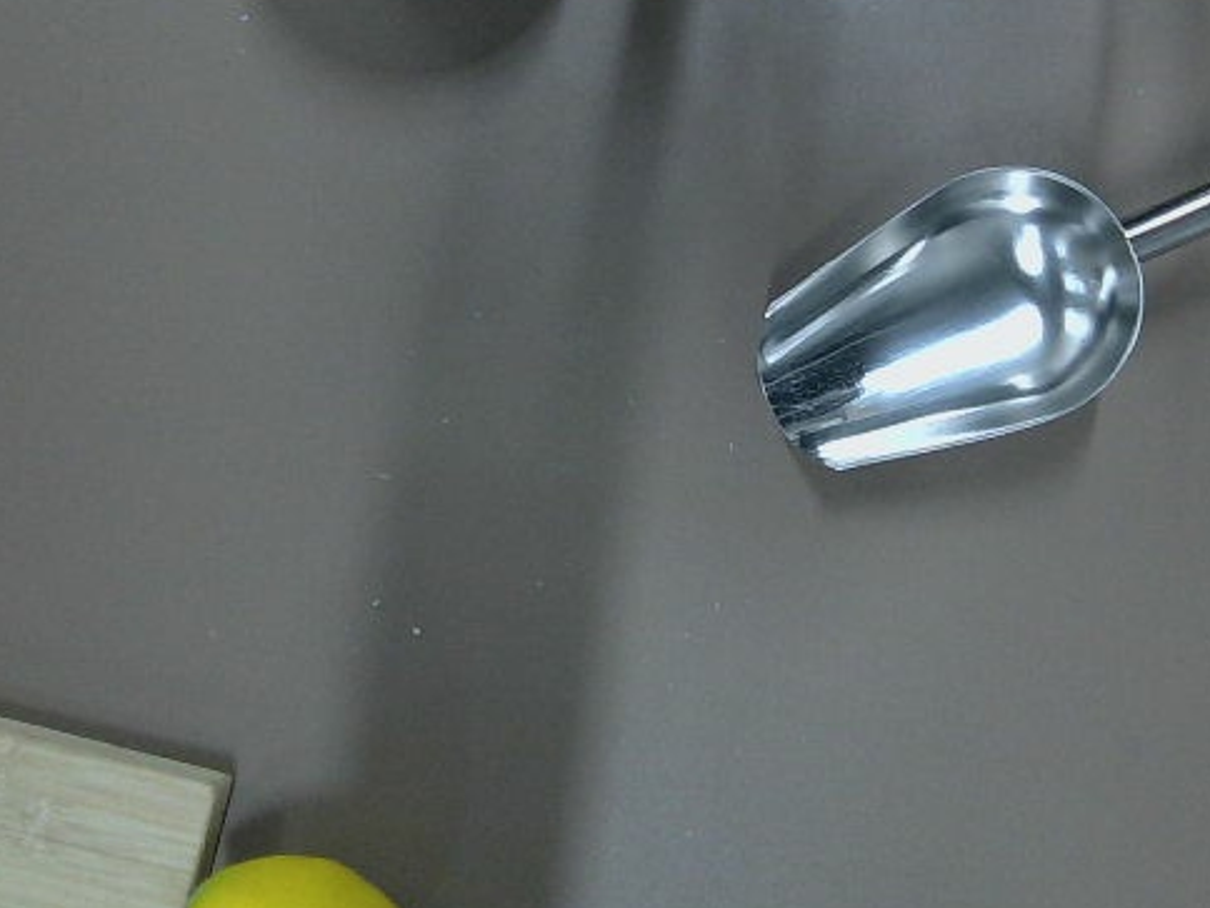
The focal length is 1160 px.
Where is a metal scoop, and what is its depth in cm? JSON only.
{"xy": [986, 311], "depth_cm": 44.5}
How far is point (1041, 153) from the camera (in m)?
0.477
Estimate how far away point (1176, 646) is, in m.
0.456
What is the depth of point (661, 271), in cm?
47.1
